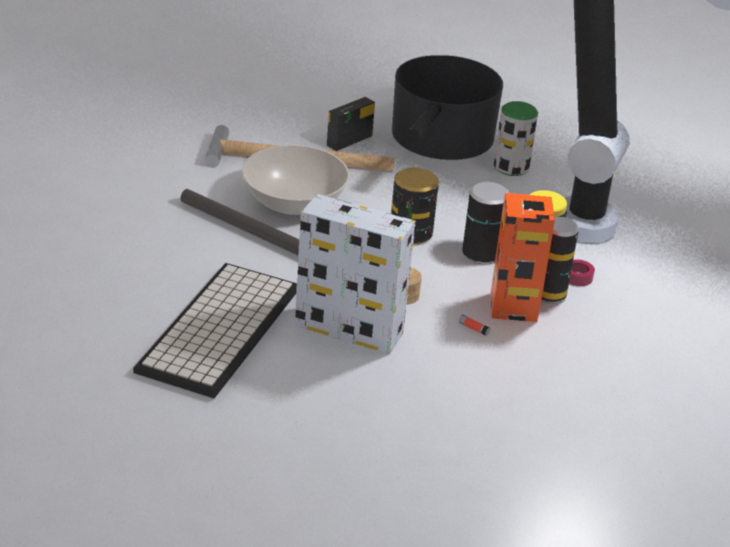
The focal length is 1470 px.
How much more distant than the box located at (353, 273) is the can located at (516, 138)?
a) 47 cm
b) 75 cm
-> a
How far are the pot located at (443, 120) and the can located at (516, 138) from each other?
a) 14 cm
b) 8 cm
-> a
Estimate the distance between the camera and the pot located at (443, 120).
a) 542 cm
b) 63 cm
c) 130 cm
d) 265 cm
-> d
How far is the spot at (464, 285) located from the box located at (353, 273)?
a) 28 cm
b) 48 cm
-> a
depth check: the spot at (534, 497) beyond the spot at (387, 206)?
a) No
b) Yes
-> a
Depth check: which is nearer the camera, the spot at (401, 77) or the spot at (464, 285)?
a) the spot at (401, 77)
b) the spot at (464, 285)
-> b
